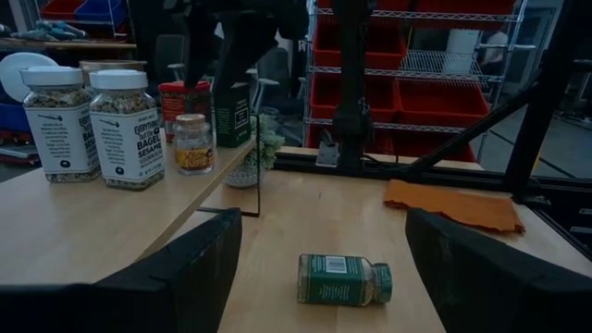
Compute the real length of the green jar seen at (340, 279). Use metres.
about 0.106 metres
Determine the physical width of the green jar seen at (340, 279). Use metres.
about 0.056 metres
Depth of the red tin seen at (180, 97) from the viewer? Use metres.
about 0.380 metres
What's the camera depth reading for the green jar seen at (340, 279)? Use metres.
about 0.334 metres
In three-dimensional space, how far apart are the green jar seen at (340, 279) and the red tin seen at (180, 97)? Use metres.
about 0.295 metres
